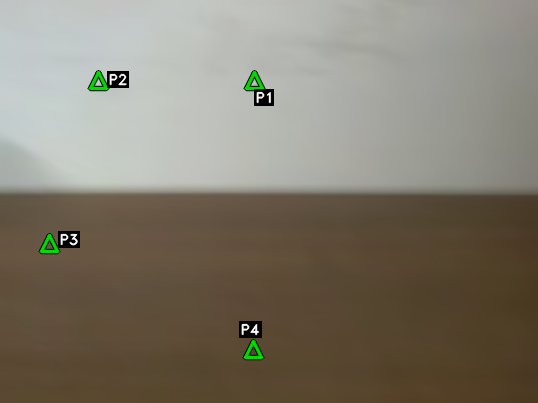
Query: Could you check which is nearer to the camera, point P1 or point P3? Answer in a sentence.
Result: That would be point P3.
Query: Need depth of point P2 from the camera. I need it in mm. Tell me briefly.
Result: Approximately 592 mm.
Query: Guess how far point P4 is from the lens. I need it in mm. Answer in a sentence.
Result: It's roughly 409 mm from the lens.
